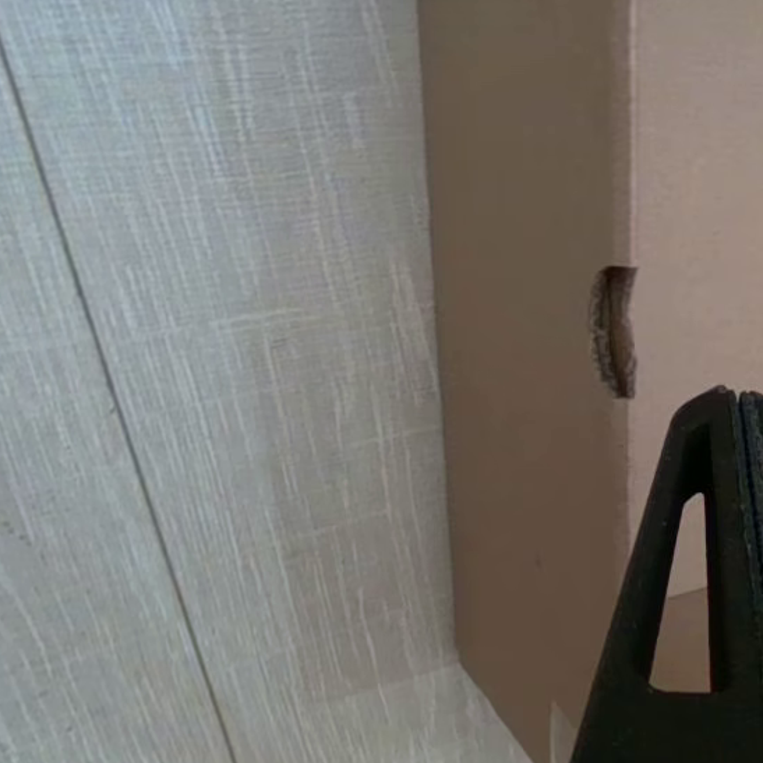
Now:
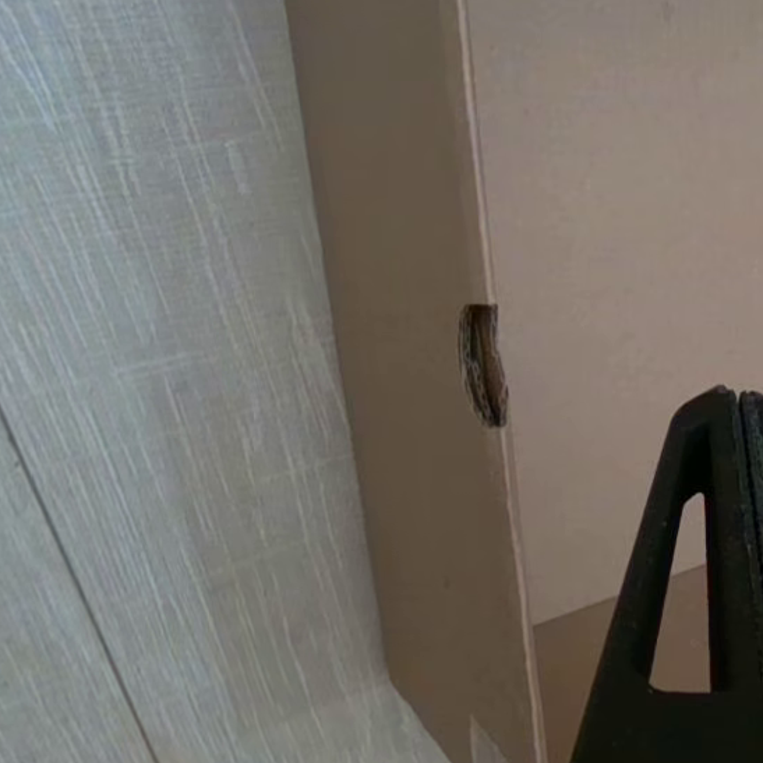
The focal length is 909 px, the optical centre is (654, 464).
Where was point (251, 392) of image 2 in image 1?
[347, 354]
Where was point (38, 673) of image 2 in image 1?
[114, 625]
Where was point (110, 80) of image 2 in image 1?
[236, 23]
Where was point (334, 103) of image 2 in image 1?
[464, 57]
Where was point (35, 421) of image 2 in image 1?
[133, 368]
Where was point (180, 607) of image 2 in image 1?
[258, 569]
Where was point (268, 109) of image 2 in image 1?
[388, 64]
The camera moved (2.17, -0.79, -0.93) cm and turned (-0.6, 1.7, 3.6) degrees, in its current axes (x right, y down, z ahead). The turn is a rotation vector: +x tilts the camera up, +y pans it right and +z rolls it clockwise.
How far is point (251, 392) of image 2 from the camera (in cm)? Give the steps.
In image 1: (347, 354)
Lens distortion: small
Without the rotation = (347, 354) rotated by (0.6, -1.7, -3.6) degrees = (310, 364)
Shift in x = 310 - 251 = 59 px
Pixels from centre = 310 - 654 = -344 px
Depth = (focal length × move right - pixels from centre × move ahead) / shift = (909 × 2.17 - (-344) × (-0.93)) / 59 = (1972.53 - 319.92) / 59 = 1652.61 / 59 = 28.0 cm
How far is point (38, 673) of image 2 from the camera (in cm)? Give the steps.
In image 1: (114, 625)
Lens distortion: small
Without the rotation = (114, 625) rotated by (0.6, -1.7, -3.6) degrees = (89, 653)
Shift in x = 89 - 38 = 51 px
Pixels from centre = 89 - 654 = -565 px
Depth = (focal length × move right - pixels from centre × move ahead) / shift = (909 × 2.17 - (-565) × (-0.93)) / 51 = (1972.53 - 525.45) / 51 = 1447.08 / 51 = 28.4 cm
